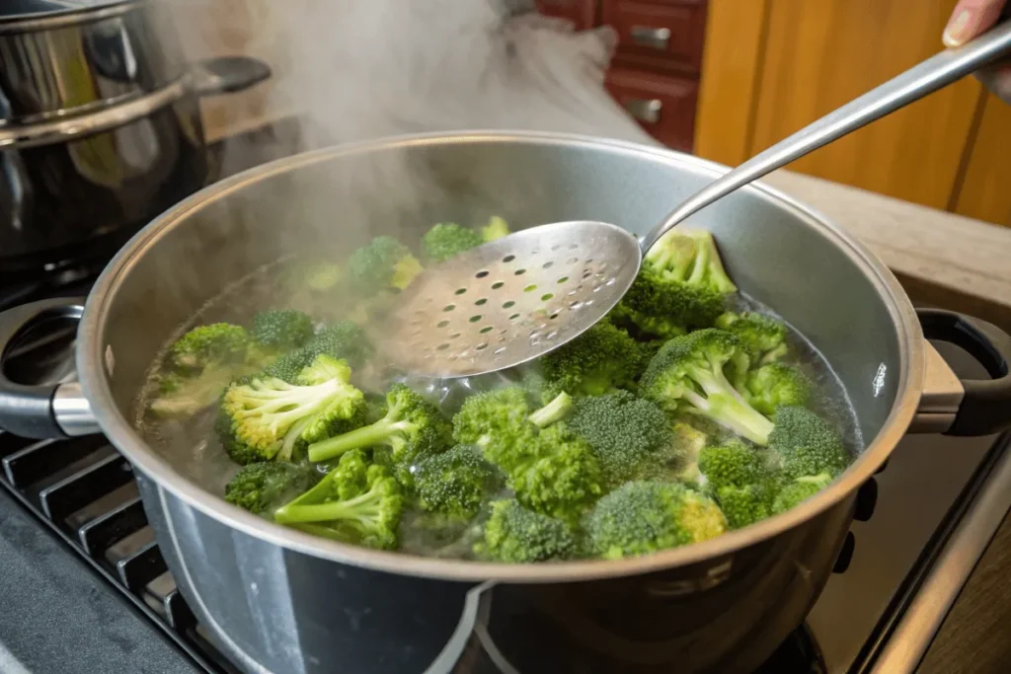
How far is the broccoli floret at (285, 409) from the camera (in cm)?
43.1
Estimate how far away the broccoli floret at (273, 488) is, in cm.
40.3
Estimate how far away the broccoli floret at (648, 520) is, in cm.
38.0
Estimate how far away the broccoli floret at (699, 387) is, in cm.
44.7
